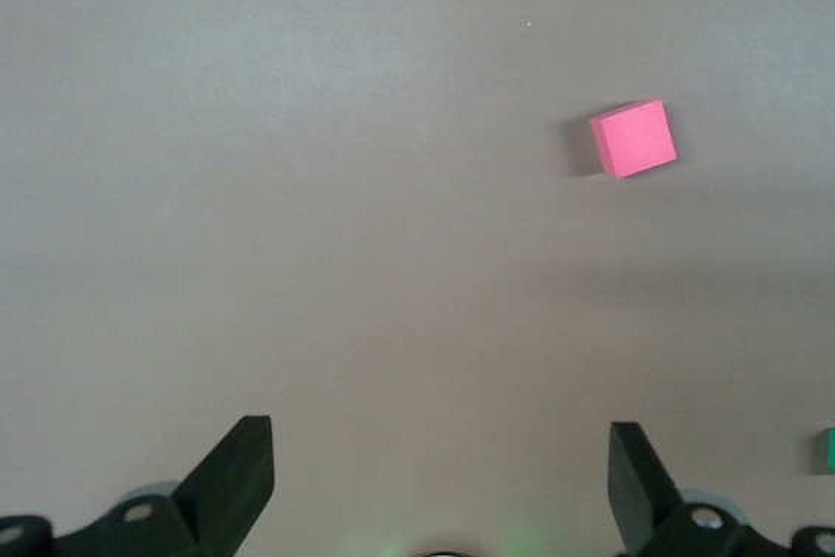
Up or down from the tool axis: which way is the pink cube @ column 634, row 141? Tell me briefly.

Move up.

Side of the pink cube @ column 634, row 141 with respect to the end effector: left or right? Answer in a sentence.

To bring the tool in line with the pink cube @ column 634, row 141, nudge it right.

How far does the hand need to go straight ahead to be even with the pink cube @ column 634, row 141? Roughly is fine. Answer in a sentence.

For the fingertips to be even with the pink cube @ column 634, row 141, the arm must advance 39 cm.

